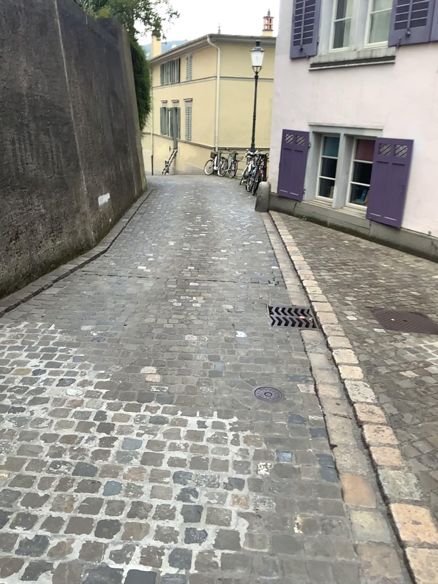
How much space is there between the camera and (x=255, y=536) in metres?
1.79

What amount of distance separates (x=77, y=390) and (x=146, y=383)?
0.39 m

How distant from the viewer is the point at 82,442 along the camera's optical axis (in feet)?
7.40

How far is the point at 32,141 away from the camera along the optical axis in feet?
14.2

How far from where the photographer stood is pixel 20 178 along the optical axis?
13.8 ft

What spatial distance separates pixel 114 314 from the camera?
151 inches

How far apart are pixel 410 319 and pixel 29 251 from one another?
3.40m

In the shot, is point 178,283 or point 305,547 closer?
point 305,547

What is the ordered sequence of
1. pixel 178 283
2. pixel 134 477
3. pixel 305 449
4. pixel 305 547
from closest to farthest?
pixel 305 547, pixel 134 477, pixel 305 449, pixel 178 283

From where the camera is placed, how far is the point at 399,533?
71.6 inches

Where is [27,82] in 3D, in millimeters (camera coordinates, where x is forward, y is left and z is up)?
(4266, 1684, 1796)

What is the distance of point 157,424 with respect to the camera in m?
2.44

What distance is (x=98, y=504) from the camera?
6.22ft

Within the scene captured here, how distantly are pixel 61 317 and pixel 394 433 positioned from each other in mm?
2514

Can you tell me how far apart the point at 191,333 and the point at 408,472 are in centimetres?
183

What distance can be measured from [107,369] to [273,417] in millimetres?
1068

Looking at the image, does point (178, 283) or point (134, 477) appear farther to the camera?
point (178, 283)

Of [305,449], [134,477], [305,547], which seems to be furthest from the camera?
[305,449]

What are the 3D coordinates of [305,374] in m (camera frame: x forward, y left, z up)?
(3.03, -0.55, -0.55)

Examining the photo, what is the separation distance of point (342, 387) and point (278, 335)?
83 centimetres

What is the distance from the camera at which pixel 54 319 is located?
3.67 m

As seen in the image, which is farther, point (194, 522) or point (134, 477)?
point (134, 477)

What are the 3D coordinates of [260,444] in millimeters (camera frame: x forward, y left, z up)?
(2324, -202, -766)
